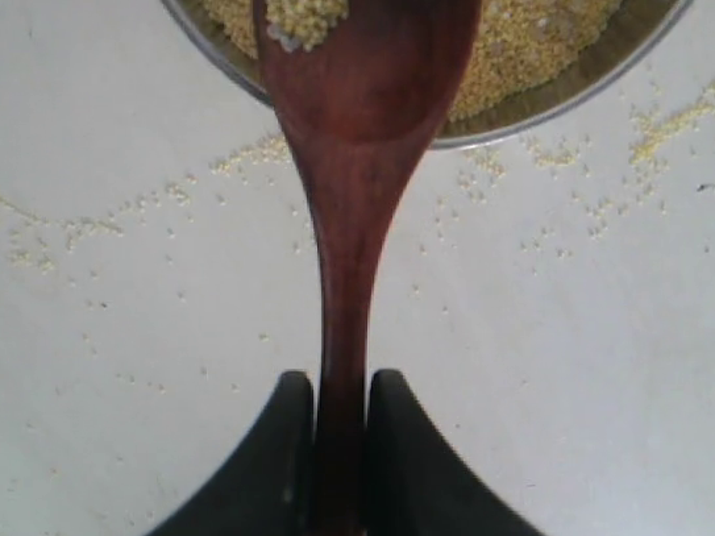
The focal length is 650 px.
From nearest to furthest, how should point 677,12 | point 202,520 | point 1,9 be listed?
point 202,520 → point 677,12 → point 1,9

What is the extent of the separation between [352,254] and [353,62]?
0.098ft

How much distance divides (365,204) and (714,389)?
217 millimetres

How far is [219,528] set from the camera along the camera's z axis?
7.1 cm

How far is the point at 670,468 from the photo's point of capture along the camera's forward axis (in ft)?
0.896

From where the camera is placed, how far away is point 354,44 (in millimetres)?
100

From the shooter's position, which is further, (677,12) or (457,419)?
(457,419)

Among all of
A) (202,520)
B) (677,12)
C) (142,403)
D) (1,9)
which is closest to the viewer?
(202,520)

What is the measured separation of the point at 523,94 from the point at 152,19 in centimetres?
12.0

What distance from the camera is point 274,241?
232 mm

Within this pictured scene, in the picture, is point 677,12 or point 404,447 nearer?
point 404,447

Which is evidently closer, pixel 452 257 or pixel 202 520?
pixel 202 520

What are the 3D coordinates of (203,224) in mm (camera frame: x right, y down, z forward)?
(-55, -15, 229)

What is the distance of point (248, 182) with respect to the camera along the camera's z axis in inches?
8.82

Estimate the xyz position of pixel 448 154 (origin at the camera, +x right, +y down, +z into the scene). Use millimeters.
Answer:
(31, -39, 223)

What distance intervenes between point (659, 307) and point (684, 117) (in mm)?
70

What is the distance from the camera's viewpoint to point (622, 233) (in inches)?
9.27

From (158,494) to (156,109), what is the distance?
157 mm

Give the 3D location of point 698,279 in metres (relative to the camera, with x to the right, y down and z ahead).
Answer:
(0.125, 0.004, 0.243)

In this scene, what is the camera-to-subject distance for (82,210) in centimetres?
22.6

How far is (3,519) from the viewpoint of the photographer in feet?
0.898

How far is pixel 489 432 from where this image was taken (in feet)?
0.868
